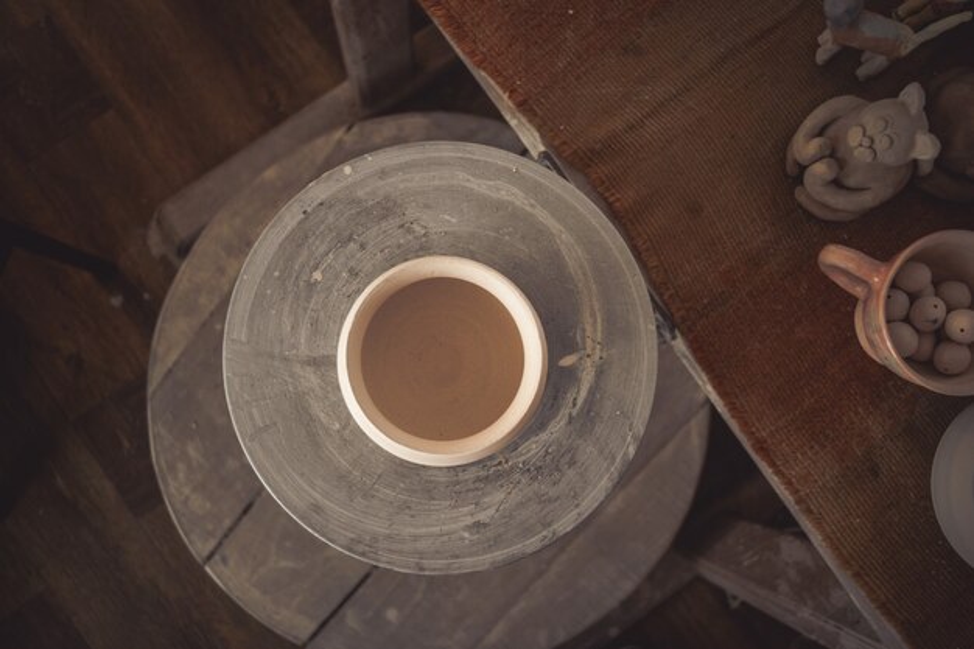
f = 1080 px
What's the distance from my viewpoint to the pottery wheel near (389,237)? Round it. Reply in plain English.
The pottery wheel near (389,237) appears at a camera distance of 0.77 m.
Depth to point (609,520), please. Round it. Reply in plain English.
The image puts point (609,520) at a depth of 0.90 m.
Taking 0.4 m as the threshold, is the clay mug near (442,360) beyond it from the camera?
yes
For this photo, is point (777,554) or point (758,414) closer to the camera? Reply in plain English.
Checking point (777,554) against point (758,414), the one with less depth is point (758,414).
